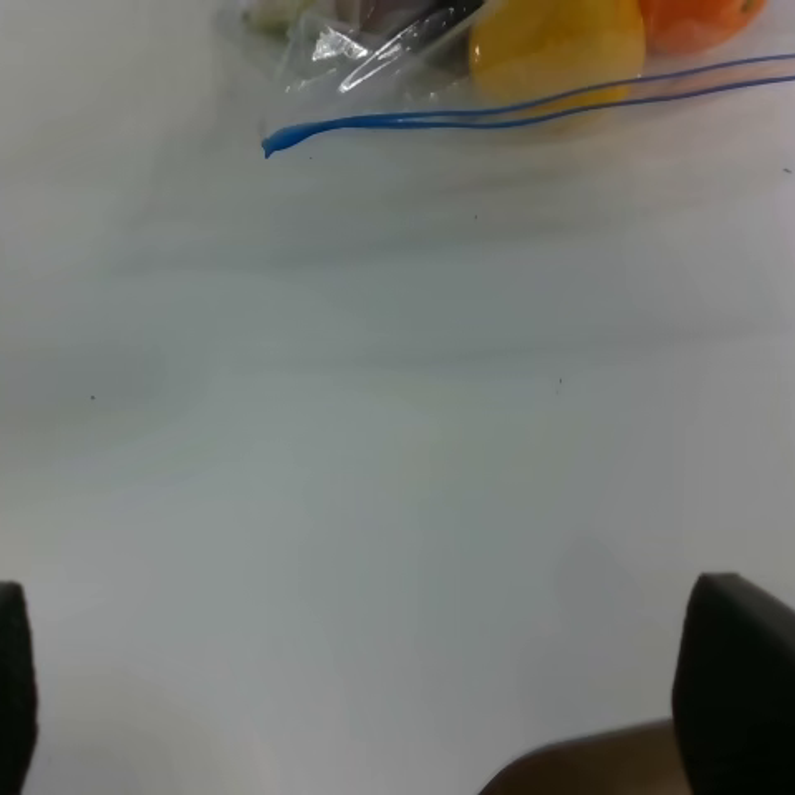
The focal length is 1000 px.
<question>Check whether the pear near column 555, row 42 sits less than 0.3 m away from the jaw tips.</question>
<answer>No.</answer>
